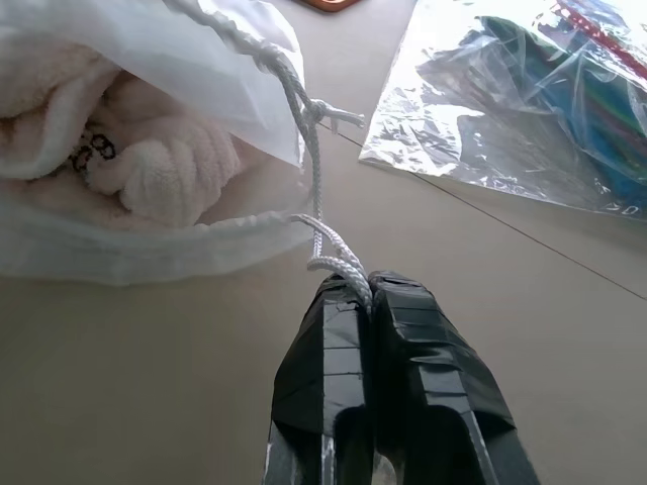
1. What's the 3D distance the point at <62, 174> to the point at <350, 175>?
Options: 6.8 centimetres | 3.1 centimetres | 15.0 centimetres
15.0 centimetres
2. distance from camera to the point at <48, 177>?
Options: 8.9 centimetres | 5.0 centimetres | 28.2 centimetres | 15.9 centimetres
15.9 centimetres
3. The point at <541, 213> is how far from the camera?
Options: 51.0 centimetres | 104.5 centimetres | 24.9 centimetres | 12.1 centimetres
24.9 centimetres
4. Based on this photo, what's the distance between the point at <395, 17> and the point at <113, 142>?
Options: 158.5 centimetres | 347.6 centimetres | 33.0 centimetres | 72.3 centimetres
33.0 centimetres
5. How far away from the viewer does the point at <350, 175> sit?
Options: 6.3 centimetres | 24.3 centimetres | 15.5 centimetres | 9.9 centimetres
24.3 centimetres
